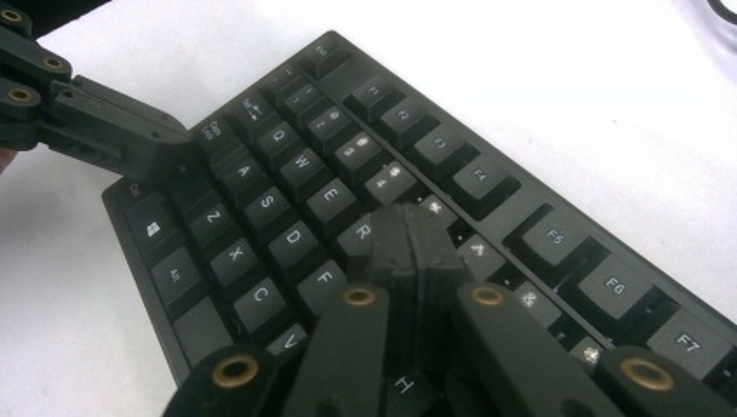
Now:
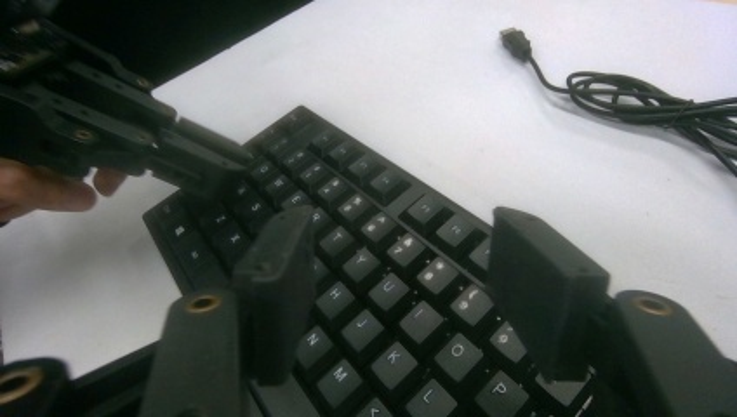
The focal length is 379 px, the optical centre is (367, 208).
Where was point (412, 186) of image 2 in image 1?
[522, 187]
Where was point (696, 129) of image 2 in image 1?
out of view
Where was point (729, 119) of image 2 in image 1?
out of view
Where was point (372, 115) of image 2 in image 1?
[436, 50]
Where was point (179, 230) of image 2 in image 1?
[153, 228]
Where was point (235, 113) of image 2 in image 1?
[234, 36]
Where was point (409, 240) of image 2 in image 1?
[530, 296]
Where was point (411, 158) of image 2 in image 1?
[500, 127]
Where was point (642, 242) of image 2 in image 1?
out of view
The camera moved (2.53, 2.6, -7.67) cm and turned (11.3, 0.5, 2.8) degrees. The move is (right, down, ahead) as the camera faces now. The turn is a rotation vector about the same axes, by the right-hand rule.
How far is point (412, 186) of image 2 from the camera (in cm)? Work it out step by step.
Match in image 1: (522, 187)
Lens distortion: small
Without the rotation = (522, 187) rotated by (-11.3, -0.5, -2.8) degrees = (520, 254)
Shift in x = 520 − 412 = 108 px
Pixels from centre = 520 − 367 = 153 px
Depth = (focal length × move right − pixels from centre × move ahead) / shift = (379 × 2.53 − 153 × (-7.67)) / 108 = (958.87 − (-1173.51)) / 108 = 2132.38 / 108 = 19.7 cm
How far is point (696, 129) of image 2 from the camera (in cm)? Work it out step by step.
Match in image 1: out of view, so can't triangulate
Depth ≈ 19.6 cm
